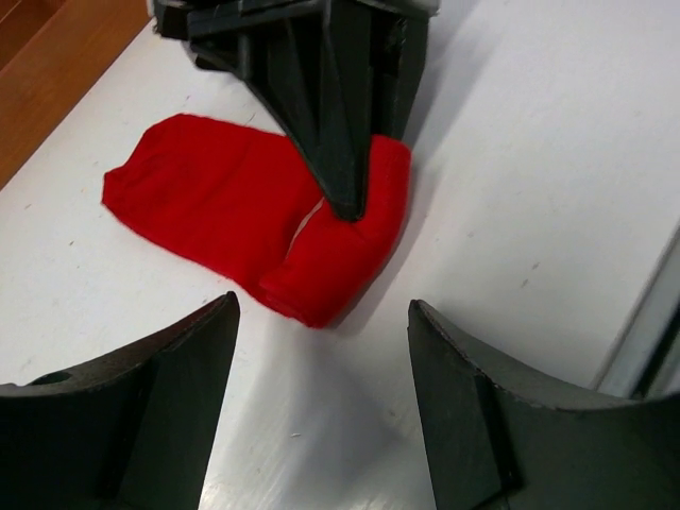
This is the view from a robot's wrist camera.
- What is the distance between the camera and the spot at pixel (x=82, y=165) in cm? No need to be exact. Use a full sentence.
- The z-distance from the camera to the spot at pixel (x=82, y=165) is 30 cm.
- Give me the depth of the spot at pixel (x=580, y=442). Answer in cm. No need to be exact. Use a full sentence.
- The estimated depth of the spot at pixel (x=580, y=442) from the camera is 5 cm.
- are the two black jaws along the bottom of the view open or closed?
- open
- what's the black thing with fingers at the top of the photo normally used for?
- grabbing and holding things
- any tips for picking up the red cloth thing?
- pinch a thick part of the fabric
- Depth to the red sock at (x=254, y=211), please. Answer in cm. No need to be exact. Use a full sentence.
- Relative to the camera, the red sock at (x=254, y=211) sits at a depth of 21 cm.
